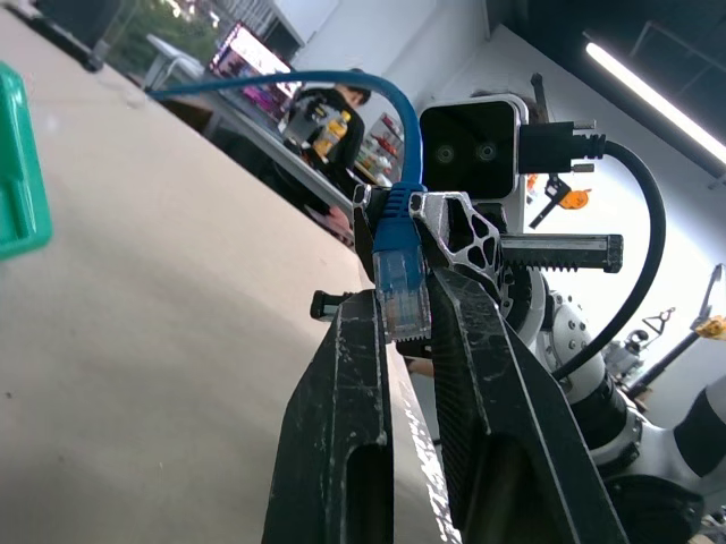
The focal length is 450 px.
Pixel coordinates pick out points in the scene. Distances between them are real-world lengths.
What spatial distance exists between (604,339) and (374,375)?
172mm

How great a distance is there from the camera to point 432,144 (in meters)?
0.170

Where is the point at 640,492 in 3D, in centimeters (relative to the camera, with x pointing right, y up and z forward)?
(18.1, -14.4, 28.9)

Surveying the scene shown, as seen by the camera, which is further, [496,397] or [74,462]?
[74,462]

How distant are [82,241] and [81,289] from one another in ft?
0.136

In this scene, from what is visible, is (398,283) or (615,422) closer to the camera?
(398,283)

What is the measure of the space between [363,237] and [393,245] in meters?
0.017

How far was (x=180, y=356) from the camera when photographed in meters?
0.217

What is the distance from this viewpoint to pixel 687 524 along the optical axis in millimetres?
278

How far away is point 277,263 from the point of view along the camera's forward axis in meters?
0.415

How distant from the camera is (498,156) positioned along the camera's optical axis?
159mm

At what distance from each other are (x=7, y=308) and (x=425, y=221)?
0.167 meters

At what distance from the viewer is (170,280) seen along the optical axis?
267 mm

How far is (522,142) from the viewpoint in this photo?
0.161 meters

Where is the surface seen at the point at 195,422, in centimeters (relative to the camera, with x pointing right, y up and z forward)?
(-7.1, -6.3, 18.8)

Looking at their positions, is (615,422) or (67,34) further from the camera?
(67,34)

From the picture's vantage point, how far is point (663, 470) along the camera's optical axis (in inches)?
11.33
